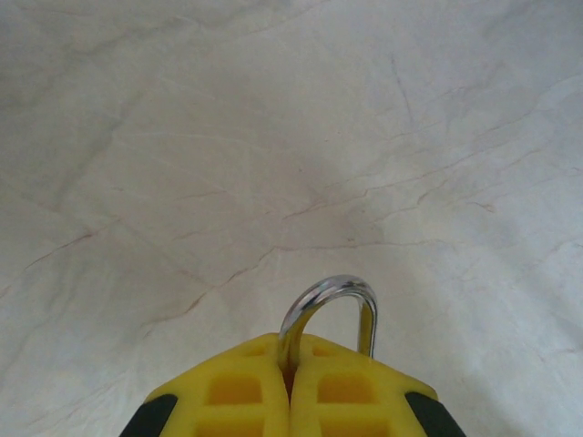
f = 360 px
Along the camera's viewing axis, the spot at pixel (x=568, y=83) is 26.4 centimeters out.
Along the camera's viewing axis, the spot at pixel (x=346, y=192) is 19.3 centimeters out.
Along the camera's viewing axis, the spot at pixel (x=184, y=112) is 17.0 centimeters out.
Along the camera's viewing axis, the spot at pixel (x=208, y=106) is 17.4 centimeters out.
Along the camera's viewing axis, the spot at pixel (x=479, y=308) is 21.2 centimeters out.
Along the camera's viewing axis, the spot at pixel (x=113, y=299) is 15.1 centimeters out.
